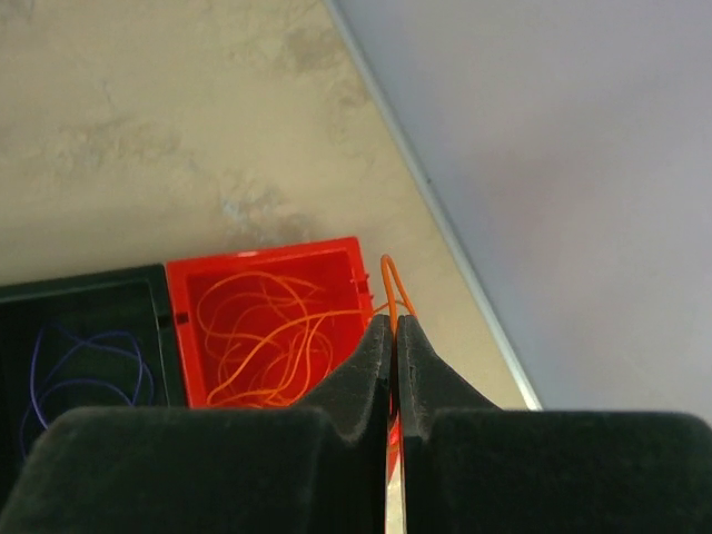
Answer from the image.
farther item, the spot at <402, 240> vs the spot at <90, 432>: the spot at <402, 240>
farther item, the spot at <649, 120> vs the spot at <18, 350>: the spot at <18, 350>
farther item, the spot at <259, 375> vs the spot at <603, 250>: the spot at <259, 375>
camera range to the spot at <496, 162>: 37.2 cm
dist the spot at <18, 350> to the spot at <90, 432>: 36.6 cm
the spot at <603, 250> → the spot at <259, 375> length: 26.0 cm
